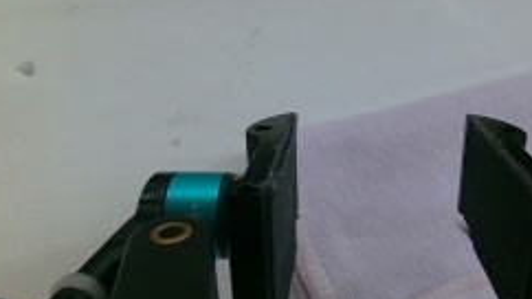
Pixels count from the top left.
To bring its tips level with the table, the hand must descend 2.0 inches.
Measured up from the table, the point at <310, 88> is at 0.0 inches.
